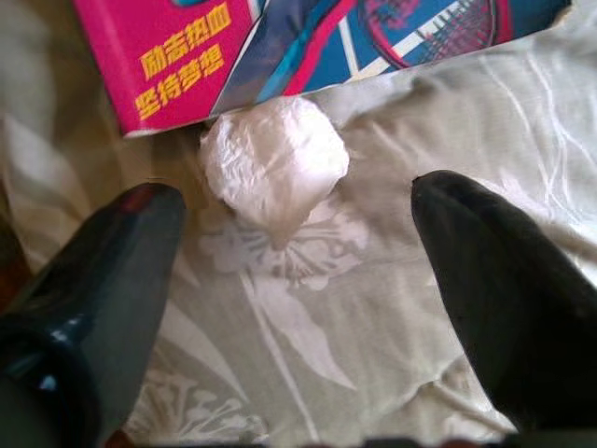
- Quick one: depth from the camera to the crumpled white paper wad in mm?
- 103mm
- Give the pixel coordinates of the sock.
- No sock in view
